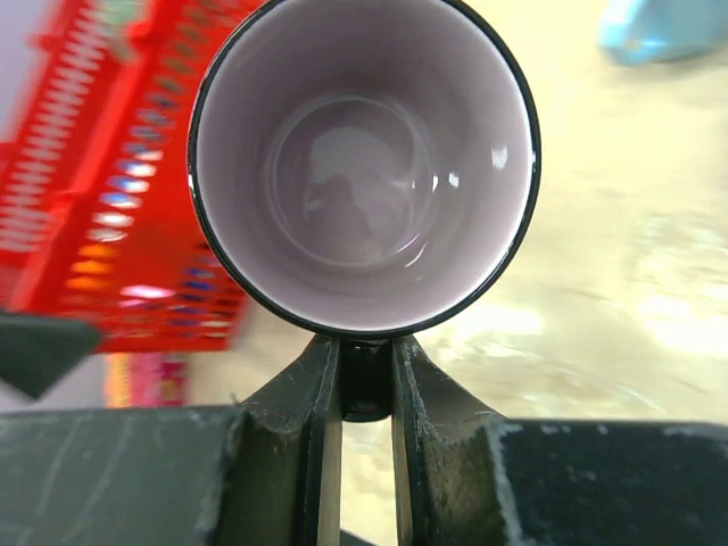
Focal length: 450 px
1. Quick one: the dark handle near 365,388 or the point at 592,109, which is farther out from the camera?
The point at 592,109, I'd say.
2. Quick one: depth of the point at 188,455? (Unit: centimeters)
Roughly 3.2 centimeters.
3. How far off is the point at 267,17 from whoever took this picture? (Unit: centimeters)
Approximately 10.4 centimeters.
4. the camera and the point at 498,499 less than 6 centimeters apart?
yes
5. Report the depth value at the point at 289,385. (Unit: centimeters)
It's about 9.2 centimeters away.
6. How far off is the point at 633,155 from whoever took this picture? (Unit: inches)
Roughly 13.5 inches.
